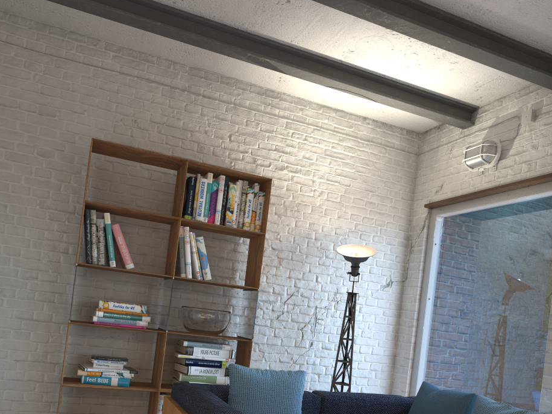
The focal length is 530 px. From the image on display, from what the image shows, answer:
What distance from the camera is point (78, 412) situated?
3728 mm

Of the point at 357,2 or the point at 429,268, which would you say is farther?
the point at 429,268

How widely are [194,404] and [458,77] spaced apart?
304 centimetres

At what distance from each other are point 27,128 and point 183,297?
165 cm

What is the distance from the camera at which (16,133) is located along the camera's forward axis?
3915 mm

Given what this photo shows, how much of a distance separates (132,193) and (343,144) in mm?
1921

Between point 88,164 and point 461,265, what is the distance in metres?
3.04

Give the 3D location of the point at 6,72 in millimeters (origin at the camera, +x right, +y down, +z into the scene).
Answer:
(-1902, -929, 3962)

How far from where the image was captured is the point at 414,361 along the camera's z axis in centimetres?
457

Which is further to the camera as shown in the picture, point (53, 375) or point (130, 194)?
point (130, 194)

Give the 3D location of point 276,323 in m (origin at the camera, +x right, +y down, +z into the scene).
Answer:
(0.00, 0.99, 4.42)

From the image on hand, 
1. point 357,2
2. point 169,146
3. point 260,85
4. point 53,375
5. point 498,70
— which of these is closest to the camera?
point 357,2

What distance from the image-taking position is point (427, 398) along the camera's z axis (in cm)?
344

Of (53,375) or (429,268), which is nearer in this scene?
(53,375)

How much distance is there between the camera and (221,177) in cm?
408

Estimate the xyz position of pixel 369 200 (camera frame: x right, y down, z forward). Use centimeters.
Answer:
(86, -5, 493)

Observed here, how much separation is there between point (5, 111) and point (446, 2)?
2991mm

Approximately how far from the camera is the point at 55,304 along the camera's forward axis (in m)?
3.81

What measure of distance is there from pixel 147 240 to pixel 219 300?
0.74m

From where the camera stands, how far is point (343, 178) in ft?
16.0

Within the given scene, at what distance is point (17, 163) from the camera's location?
3.88 m

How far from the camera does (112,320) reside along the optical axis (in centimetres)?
360

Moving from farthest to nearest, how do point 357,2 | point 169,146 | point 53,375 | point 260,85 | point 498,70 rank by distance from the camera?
1. point 260,85
2. point 169,146
3. point 498,70
4. point 53,375
5. point 357,2
